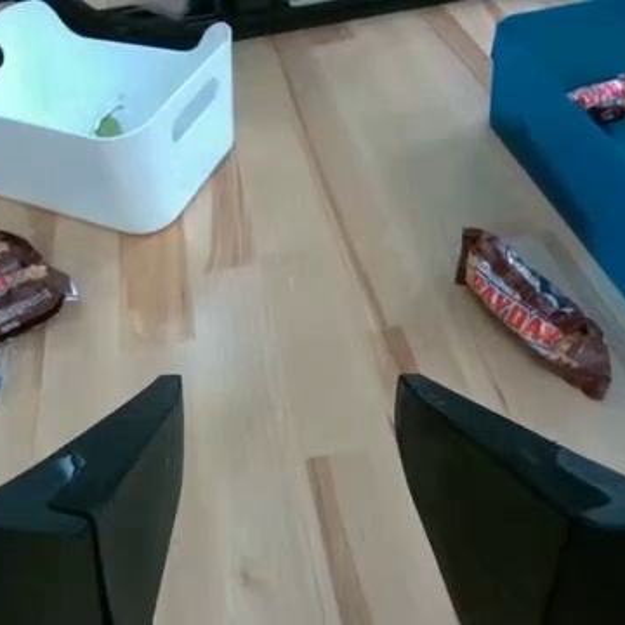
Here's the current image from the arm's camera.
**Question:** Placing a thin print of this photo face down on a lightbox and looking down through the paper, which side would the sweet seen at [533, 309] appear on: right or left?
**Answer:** Left

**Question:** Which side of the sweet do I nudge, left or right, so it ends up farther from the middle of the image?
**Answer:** Left

